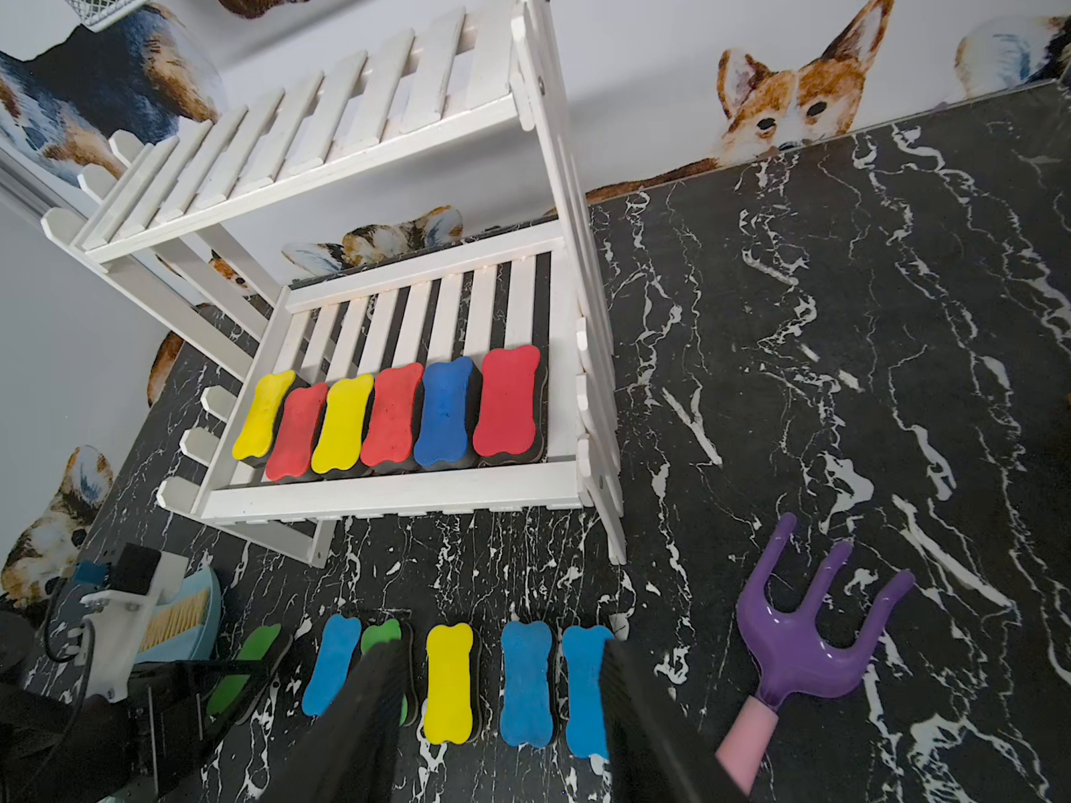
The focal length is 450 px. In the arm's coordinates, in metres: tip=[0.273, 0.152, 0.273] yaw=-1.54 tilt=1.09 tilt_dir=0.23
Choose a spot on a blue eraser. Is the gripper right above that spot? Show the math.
Blue eraser: at (529, 640)
Where the gripper would land: (643, 710)
Gap right in the picture: about -0.072 m
Gap up in the picture: about 0.040 m
Picture right, in the arm's axes = (cos(yaw), sin(yaw)) = (cos(-1.54), sin(-1.54)) = (0.031, -1.000)
Picture up, in the arm's axes = (-sin(yaw), cos(yaw)) = (1.000, 0.031)
Move = gap right * picture right + gap up * picture up = -0.072 * (0.031, -1.000) + 0.040 * (1.000, 0.031) = (0.038, 0.073) m
Target = tip + move = (0.273, 0.152) + (0.038, 0.073) = (0.311, 0.225) m
Length of the move = sqrt(0.038^2 + 0.073^2) = 0.082 m
Lined up (within 0.02 m)? 0.082 >= 0.02, so no
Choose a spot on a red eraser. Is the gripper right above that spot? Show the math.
Red eraser: at (305, 403)
Where the gripper would land: (643, 710)
Gap right in the picture: about -0.196 m
Gap up in the picture: about 0.174 m
Picture right, in the arm's axes = (cos(yaw), sin(yaw)) = (cos(-1.54), sin(-1.54)) = (0.031, -1.000)
Picture up, in the arm's axes = (-sin(yaw), cos(yaw)) = (1.000, 0.031)
Move = gap right * picture right + gap up * picture up = -0.196 * (0.031, -1.000) + 0.174 * (1.000, 0.031) = (0.168, 0.201) m
Target = tip + move = (0.273, 0.152) + (0.168, 0.201) = (0.441, 0.353) m
Length of the move = sqrt(0.168^2 + 0.201^2) = 0.262 m
Lined up (within 0.02 m)? 0.262 >= 0.02, so no
